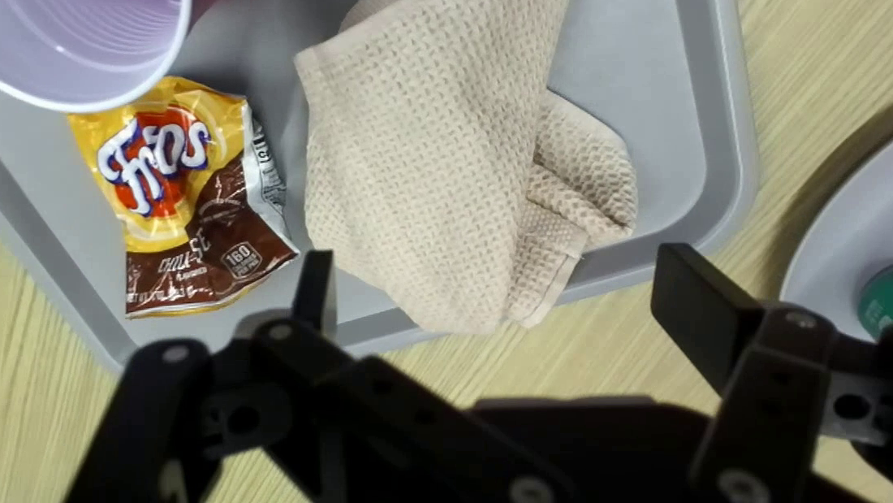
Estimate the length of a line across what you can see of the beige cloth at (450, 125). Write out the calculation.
Real size ≈ 14.6 cm
Endpoints: (309, 136), (590, 116)
Size in the image = √((590 − 309)² + (136 − 116)²) = 282 px
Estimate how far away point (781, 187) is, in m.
0.33
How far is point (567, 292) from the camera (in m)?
0.34
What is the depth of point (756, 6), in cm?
28.4
